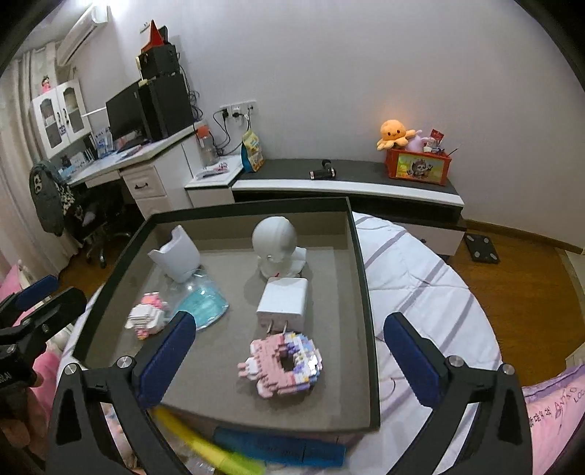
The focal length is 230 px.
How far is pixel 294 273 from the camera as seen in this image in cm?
22.1

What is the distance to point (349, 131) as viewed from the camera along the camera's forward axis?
1078mm

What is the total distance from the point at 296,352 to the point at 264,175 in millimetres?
1095

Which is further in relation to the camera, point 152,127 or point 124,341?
point 152,127

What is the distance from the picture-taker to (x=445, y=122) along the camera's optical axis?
2.796 feet

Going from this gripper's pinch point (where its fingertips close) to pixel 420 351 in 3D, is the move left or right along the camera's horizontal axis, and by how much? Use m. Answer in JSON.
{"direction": "right", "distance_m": 0.050}

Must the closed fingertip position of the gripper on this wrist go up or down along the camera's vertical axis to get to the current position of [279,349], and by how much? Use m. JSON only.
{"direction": "down", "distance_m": 0.040}

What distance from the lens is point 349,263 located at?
0.25 m

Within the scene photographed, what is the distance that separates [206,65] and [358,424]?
1.55m

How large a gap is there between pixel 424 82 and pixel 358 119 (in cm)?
44.8

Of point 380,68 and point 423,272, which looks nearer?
point 423,272

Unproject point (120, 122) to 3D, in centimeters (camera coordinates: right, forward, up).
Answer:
(-122.6, 110.0, 93.6)

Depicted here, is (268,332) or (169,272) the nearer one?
(268,332)

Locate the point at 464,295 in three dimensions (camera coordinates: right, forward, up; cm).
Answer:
(19.7, 19.2, -5.0)

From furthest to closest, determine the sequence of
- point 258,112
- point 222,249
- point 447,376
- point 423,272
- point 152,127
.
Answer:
point 258,112, point 152,127, point 222,249, point 423,272, point 447,376

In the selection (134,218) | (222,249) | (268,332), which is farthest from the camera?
(134,218)

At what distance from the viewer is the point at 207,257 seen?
0.28 metres

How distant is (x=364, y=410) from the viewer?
5.35 inches

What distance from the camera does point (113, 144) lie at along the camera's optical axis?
1.39m

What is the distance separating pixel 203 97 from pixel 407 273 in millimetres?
1450

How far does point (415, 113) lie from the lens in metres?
0.89

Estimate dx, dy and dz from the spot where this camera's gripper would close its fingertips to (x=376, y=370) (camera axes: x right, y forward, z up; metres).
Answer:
(0.052, -0.014, -0.036)

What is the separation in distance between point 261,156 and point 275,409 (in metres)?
1.30

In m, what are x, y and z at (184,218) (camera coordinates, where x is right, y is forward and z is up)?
(-0.143, 0.285, 0.044)

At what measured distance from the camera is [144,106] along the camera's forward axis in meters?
0.84

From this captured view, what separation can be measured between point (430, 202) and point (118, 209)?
212.1cm

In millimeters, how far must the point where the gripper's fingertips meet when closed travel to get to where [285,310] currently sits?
51
